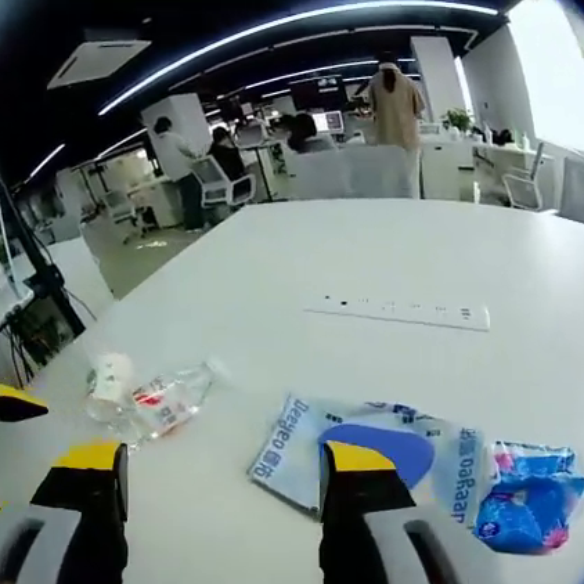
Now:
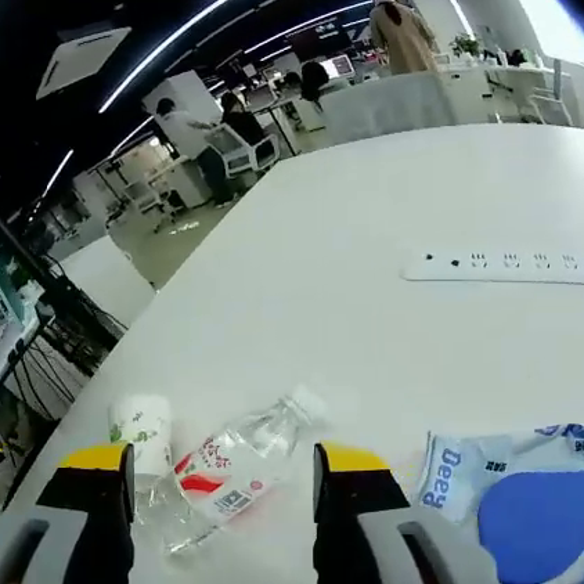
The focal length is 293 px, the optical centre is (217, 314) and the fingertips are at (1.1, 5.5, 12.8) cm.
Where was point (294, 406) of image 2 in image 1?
[211, 368]
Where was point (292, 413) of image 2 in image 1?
[209, 371]
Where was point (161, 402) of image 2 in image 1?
[125, 358]
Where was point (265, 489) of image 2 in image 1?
[185, 416]
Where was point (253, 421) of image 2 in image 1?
[183, 373]
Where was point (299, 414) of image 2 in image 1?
[214, 374]
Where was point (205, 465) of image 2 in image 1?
[152, 390]
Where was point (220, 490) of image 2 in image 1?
[159, 405]
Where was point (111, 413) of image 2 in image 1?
[90, 362]
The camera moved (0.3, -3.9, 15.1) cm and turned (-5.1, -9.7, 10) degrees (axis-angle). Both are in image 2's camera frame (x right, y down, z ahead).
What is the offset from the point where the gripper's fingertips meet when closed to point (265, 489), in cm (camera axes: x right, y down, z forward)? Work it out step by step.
Match in image 1: (185, 416)
Lens distortion: too large to triangulate
Depth: about 18.0 cm
Right of the camera: about 3.4 cm
Down from the camera: about 12.5 cm
From the fingertips = (right, down, depth) - fingertips = (3.4, 12.5, 18.0) - (1.1, 5.5, 12.8) = (2.3, 7.0, 5.2) cm
Between the fingers? no
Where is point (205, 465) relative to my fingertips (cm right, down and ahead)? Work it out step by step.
Match in image 1: (152, 390)
Lens distortion: too large to triangulate
Depth: about 18.1 cm
Right of the camera: about -0.8 cm
Down from the camera: about 10.4 cm
From the fingertips = (right, down, depth) - fingertips = (-0.8, 10.4, 18.1) - (1.1, 5.5, 12.8) = (-1.9, 4.9, 5.3) cm
Between the fingers? no
